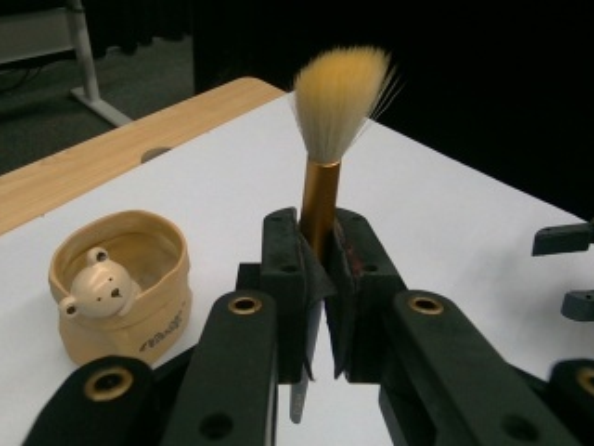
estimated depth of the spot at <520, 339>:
33.3 cm.
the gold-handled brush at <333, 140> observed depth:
8.7 cm.
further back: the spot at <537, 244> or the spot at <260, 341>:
The spot at <537, 244>.
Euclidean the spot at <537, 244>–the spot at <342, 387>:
18.8 cm.
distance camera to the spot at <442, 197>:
45.0 cm.
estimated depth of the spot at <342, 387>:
27.6 cm.
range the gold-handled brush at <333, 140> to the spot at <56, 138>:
168.5 cm.
